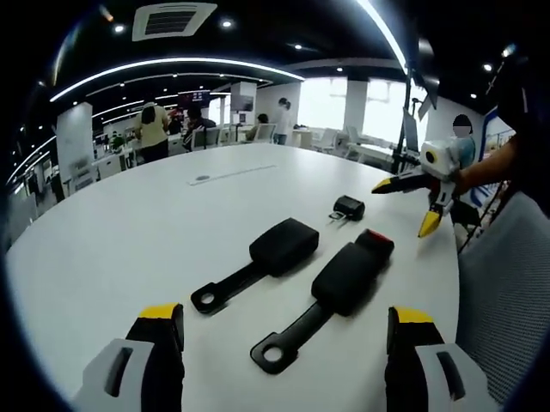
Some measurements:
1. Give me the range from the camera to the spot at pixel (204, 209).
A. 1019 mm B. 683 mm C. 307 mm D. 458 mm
C
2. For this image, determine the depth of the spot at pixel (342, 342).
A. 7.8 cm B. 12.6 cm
B
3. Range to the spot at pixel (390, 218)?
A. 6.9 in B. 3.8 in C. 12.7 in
C
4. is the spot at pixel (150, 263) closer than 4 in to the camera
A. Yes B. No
B
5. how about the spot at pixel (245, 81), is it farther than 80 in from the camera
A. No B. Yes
B
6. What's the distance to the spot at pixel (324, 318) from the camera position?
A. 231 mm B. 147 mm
B
